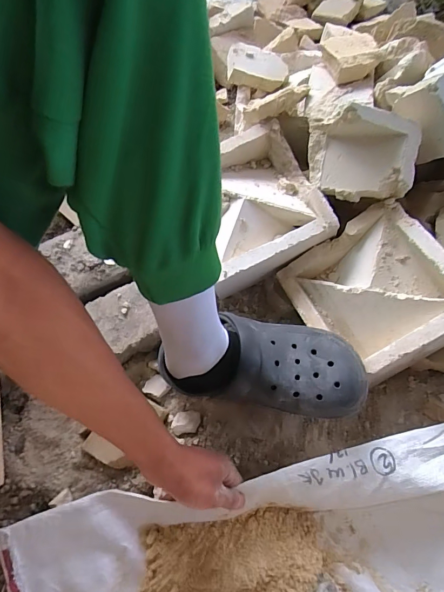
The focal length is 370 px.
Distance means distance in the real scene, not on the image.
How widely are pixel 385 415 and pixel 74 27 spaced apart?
56.0cm

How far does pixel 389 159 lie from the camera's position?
19.36 inches

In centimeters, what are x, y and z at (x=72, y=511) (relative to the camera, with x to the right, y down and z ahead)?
(-19.0, 27.3, 47.4)

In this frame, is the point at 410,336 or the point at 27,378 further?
the point at 410,336

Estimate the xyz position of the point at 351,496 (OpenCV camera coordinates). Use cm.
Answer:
(15.6, 24.2, 45.1)

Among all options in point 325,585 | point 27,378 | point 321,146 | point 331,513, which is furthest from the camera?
point 321,146

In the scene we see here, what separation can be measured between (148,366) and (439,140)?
505 millimetres

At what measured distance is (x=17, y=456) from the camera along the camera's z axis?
51.9 centimetres

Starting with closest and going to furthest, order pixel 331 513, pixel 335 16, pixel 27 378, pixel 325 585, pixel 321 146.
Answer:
pixel 27 378
pixel 325 585
pixel 331 513
pixel 321 146
pixel 335 16

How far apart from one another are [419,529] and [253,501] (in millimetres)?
216

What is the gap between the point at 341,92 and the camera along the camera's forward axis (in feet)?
1.838

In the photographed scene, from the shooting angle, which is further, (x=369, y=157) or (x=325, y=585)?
(x=369, y=157)

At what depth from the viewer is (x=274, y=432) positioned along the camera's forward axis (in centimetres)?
52.0

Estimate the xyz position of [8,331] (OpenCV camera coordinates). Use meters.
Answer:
(-0.151, 0.025, 0.265)

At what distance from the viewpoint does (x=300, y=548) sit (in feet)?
1.466

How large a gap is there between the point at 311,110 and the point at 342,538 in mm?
596

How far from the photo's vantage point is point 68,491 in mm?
503

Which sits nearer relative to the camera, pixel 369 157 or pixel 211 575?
pixel 211 575

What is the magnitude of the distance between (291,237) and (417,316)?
0.191 meters

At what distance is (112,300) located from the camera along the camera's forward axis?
1.801ft

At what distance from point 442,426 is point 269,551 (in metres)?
0.264

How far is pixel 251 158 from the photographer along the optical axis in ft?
1.951

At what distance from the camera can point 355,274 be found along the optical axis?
53.3cm
